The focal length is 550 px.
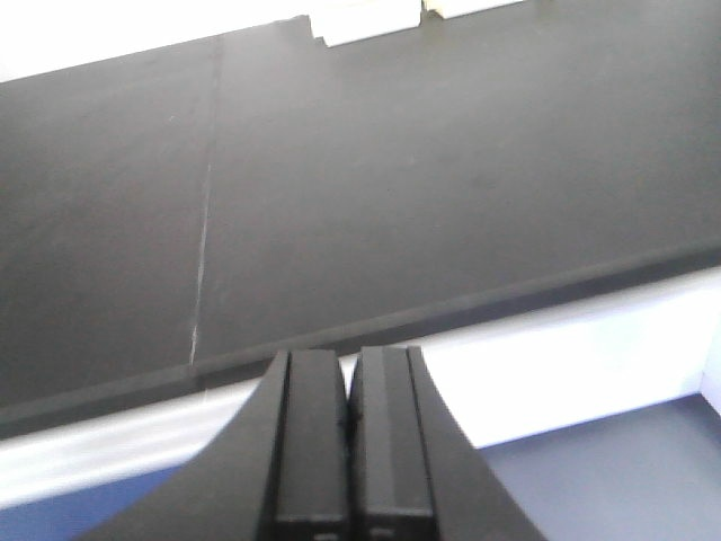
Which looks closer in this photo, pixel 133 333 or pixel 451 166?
pixel 133 333

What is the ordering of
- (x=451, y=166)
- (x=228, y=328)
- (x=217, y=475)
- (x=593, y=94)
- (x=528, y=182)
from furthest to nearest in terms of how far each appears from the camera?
(x=593, y=94)
(x=451, y=166)
(x=528, y=182)
(x=228, y=328)
(x=217, y=475)

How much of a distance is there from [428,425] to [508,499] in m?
0.02

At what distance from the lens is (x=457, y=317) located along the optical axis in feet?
1.05

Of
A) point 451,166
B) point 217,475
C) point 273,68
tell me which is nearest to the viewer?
point 217,475

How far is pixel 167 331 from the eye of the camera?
34.8cm

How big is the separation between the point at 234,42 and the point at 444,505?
865mm

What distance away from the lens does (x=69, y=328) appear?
36.8 centimetres

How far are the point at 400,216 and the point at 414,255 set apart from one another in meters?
0.04

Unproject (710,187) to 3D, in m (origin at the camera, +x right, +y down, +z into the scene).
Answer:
(0.236, -0.038, 0.365)

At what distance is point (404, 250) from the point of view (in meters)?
0.37

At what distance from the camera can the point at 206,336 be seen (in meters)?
0.34

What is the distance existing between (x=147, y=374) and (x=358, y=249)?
15.4 cm

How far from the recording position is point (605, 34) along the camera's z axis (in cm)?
60.5

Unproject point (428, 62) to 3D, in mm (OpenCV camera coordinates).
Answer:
(92, -208, 634)

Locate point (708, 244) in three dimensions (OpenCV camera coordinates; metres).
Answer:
(0.210, -0.001, 0.327)

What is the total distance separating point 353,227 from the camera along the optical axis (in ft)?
1.32

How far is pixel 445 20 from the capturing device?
0.74 m

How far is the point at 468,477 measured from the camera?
7.7 centimetres

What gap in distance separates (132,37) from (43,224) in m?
0.52

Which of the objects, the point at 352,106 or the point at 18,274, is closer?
the point at 18,274

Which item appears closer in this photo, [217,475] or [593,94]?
[217,475]

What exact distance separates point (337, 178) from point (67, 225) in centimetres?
23.4
